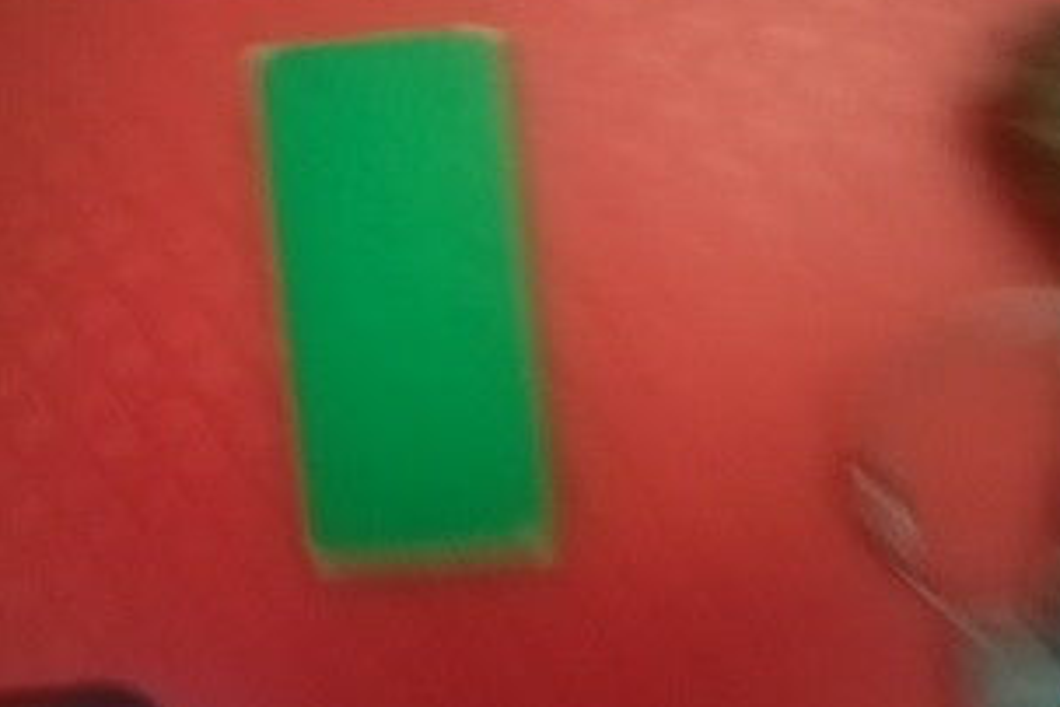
In the real world, the longest dimension of the green block @ column 390, row 148 is about 74 millimeters.
The width of the green block @ column 390, row 148 is 35 millimeters.
Along the camera's viewing axis, the green block @ column 390, row 148 is 162 millimeters out.
